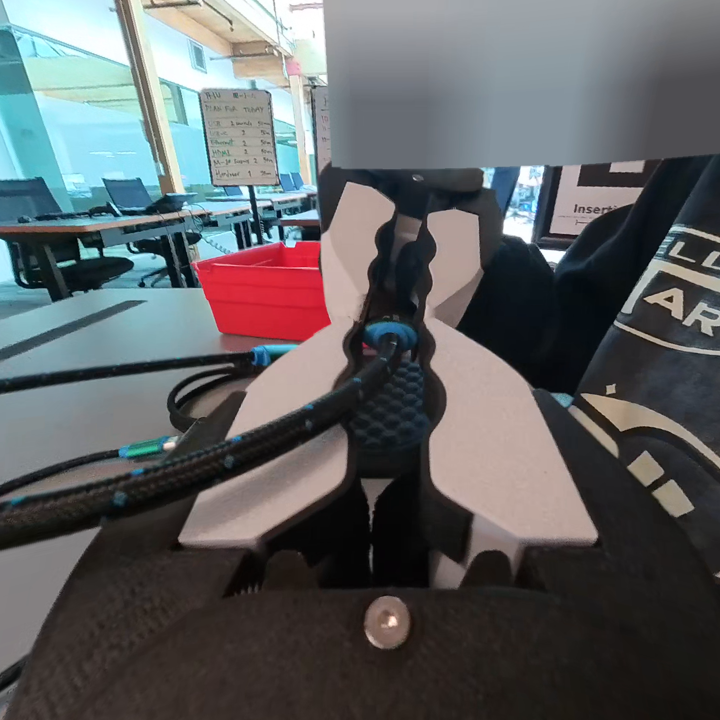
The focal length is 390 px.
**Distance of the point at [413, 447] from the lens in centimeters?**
28.3

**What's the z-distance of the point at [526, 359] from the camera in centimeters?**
34.1

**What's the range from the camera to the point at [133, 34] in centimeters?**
393.7

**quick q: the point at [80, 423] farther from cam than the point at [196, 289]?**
no

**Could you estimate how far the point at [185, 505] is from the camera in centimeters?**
7.2

